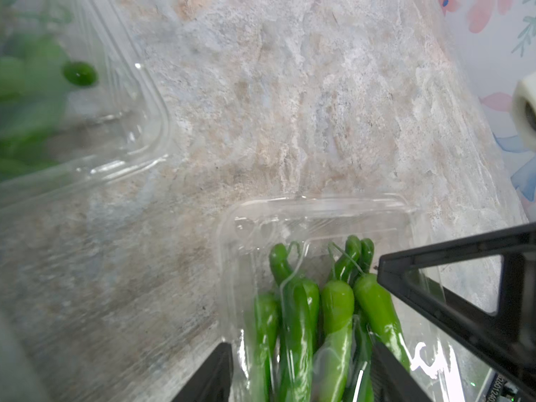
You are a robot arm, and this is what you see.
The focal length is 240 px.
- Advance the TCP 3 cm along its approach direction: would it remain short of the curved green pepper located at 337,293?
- Yes.
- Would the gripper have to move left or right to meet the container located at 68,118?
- Left.
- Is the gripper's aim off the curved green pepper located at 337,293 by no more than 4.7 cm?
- Yes.
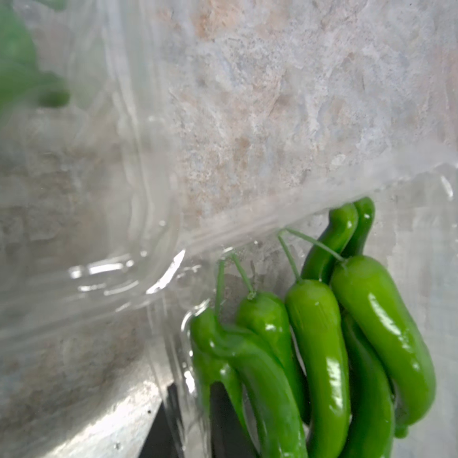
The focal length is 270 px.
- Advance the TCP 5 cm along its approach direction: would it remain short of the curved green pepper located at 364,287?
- No.
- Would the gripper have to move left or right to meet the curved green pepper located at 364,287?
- Right.
